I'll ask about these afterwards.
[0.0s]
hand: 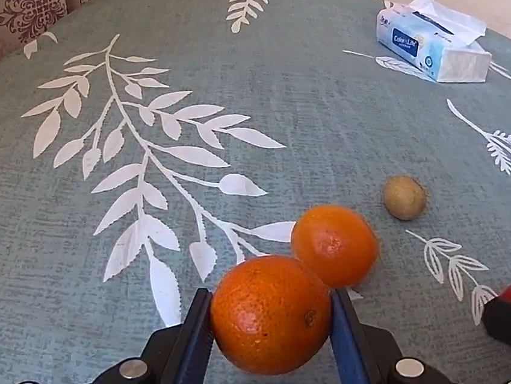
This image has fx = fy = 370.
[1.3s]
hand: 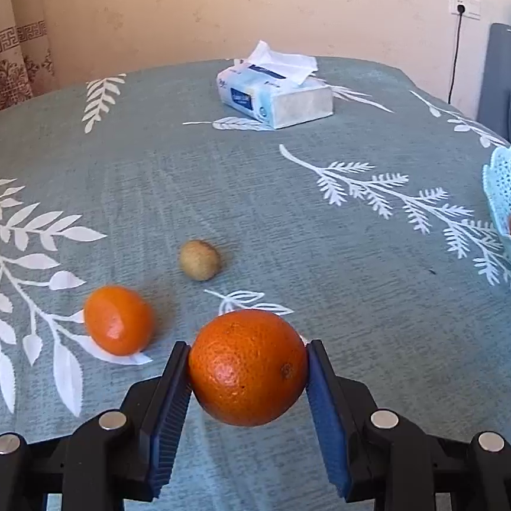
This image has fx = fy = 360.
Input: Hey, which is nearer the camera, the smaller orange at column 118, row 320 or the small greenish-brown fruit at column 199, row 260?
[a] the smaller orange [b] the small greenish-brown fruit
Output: [a]
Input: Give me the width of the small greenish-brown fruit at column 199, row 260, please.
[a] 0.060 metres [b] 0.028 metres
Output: [b]
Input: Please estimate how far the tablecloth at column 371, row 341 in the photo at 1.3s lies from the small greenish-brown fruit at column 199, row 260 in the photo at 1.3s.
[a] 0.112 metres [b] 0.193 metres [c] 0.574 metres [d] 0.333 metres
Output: [a]
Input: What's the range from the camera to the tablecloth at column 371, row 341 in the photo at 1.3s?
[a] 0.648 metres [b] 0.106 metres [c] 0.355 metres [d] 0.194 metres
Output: [d]
